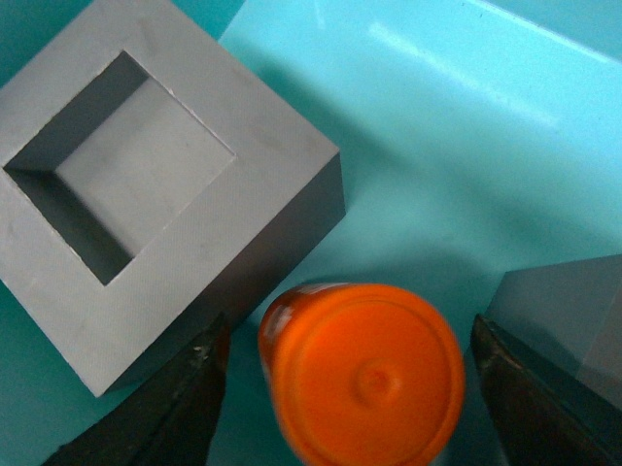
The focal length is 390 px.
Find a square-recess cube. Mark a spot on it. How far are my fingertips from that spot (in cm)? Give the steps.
Where the fingertips would meet: at (342, 324), depth ≈ 10.0 cm
Square-recess cube: at (167, 188), depth ≈ 11.8 cm
Ahead = object depth - fingertip depth = 11.8 - 10.0 = 1.8 cm
Right of the fingertips ≈ -5.2 cm
Down from the fingertips ≈ -3.8 cm
Distance = sqrt(ahead^2 + right^2 + down^2) = sqrt(1.8^2 + (-5.2)^2 + (-3.8)^2) = 6.7 cm
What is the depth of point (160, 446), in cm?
6.5
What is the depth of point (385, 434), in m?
0.077
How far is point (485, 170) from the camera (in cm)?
17.4
